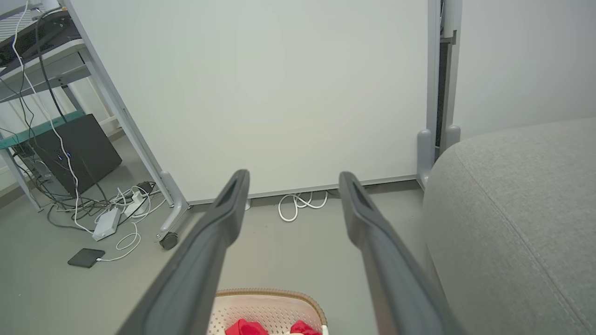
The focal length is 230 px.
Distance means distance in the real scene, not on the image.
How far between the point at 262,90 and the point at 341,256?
0.552m

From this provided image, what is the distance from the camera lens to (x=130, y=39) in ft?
2.164

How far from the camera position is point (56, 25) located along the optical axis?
79.4 cm

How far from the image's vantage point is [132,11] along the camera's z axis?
2.034 ft

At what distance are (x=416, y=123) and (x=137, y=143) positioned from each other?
3.735ft

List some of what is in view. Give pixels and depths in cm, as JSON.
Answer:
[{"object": "phone", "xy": [86, 257], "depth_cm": 94.8}, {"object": "basket", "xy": [266, 309], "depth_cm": 47.9}]

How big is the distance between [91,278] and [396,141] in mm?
1229

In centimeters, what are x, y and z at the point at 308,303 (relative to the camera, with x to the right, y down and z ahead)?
(2.2, 25.7, 42.2)

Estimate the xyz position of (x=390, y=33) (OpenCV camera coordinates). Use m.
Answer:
(0.240, -0.340, 0.572)

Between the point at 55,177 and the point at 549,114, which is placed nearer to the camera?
the point at 549,114

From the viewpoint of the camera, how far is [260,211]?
93.4cm

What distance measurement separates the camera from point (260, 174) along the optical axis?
33.92 inches

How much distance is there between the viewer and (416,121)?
68.3cm

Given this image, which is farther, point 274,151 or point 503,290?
point 274,151

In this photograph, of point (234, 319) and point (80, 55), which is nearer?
point (234, 319)

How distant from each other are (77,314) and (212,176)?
63.1 cm

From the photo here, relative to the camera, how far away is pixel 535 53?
21.30 inches

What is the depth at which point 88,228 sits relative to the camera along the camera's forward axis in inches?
45.84
